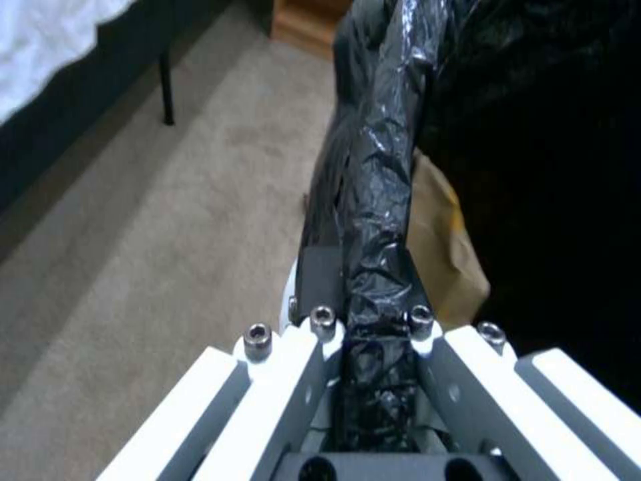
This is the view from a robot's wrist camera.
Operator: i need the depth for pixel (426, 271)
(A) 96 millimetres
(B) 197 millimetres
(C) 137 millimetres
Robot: B
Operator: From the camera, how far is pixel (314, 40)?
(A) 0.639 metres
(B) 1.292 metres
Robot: B
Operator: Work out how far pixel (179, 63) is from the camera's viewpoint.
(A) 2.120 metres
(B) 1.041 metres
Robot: B
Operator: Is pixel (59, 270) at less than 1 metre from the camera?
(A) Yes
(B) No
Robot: A
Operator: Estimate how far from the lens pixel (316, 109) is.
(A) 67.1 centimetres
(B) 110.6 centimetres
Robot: B
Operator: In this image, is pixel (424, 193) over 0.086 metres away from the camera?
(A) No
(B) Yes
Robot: B
